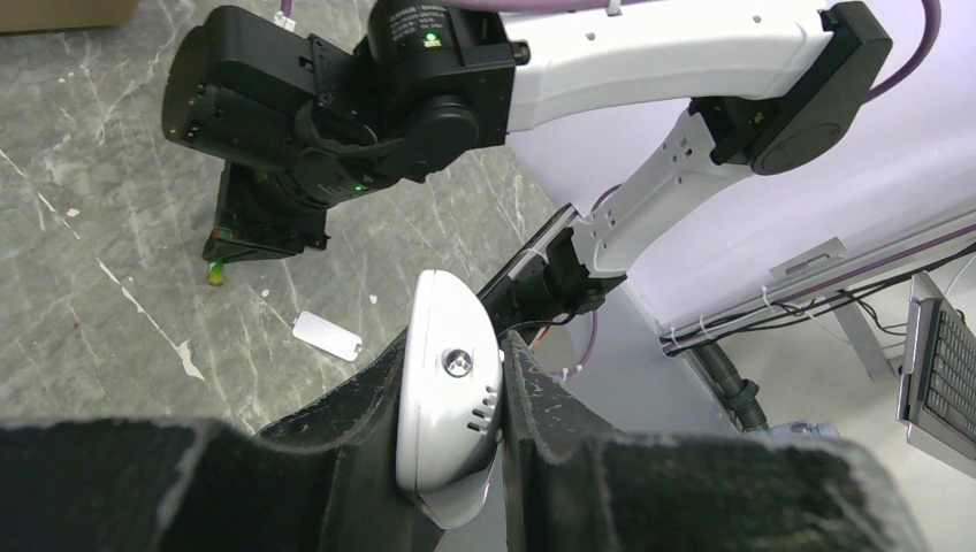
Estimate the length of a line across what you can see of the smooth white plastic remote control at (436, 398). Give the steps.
Actual size ≈ 1.9 cm
Endpoints: (399, 395), (498, 405)
Size in the image = √((498 − 399)² + (405 − 395)²) = 100 px
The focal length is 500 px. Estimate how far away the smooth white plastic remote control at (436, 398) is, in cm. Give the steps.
Distance from the camera = focal length × actual size / size in the image = 500 × 1.9 / 100 = 9.5 cm
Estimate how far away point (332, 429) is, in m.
0.076
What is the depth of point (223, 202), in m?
0.321
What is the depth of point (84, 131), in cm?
38.3
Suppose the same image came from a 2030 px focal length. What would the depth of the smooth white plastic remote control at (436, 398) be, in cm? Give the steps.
Distance from the camera = focal length × actual size / size in the image = 2030 × 1.9 / 100 = 38.6 cm
